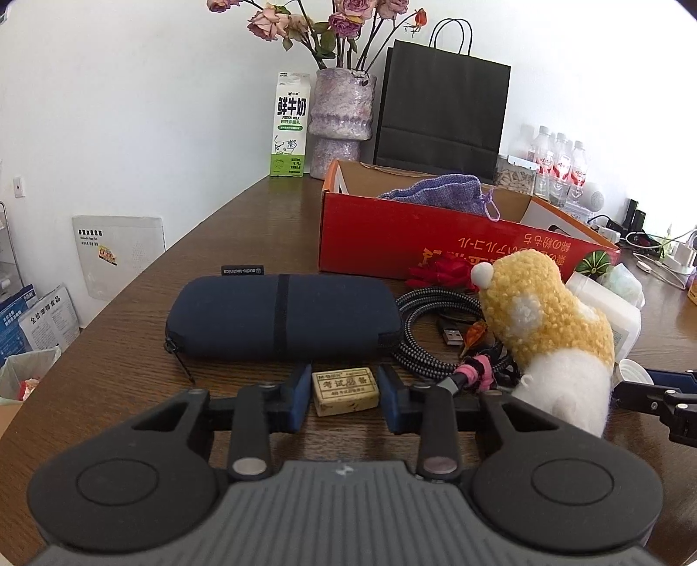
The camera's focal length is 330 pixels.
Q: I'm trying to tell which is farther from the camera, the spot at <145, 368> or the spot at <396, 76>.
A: The spot at <396, 76>
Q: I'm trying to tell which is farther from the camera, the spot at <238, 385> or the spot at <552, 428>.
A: The spot at <238, 385>
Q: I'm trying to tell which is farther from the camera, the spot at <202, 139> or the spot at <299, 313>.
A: The spot at <202, 139>
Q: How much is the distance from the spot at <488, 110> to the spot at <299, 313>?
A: Roughly 0.626 m
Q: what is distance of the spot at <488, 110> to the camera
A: Roughly 0.553 m
